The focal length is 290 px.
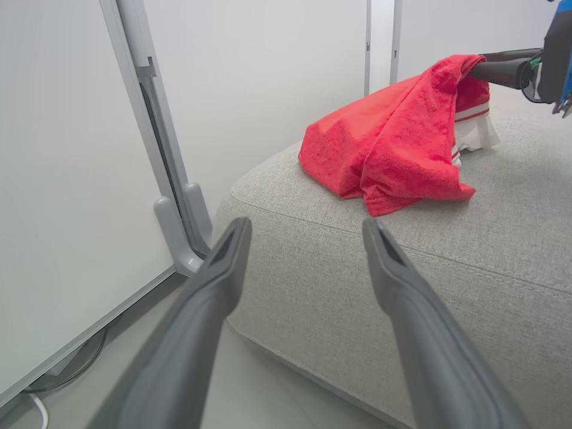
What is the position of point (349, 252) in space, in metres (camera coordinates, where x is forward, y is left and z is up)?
(0.284, -0.063, -0.038)

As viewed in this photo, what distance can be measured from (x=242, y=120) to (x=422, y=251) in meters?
0.63

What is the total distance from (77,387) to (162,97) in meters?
0.56

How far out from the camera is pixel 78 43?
1.482 ft

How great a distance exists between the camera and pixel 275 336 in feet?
1.32

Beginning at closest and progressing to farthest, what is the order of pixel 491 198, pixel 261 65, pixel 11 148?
pixel 491 198 → pixel 11 148 → pixel 261 65

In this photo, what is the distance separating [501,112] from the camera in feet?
1.50

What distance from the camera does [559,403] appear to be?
19.8 centimetres

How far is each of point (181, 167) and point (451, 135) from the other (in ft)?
1.81

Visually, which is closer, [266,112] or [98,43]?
[98,43]

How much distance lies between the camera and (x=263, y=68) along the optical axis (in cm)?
78.2

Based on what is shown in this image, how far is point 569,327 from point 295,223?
0.821 feet

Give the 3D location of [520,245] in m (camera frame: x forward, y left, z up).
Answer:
(0.221, -0.195, -0.026)

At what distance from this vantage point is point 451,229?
25.0 centimetres

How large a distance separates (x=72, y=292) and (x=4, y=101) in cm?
31.4

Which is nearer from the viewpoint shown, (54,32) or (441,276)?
(441,276)

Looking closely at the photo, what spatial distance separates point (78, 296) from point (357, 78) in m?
1.25

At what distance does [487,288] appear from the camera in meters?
0.22

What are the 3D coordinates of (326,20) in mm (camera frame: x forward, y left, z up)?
(961, -138, 667)

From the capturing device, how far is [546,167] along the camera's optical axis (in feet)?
0.95

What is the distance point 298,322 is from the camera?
0.35m

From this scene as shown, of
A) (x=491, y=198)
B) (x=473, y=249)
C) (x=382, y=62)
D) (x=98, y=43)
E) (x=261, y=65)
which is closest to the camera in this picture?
(x=473, y=249)

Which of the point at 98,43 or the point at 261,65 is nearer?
the point at 98,43
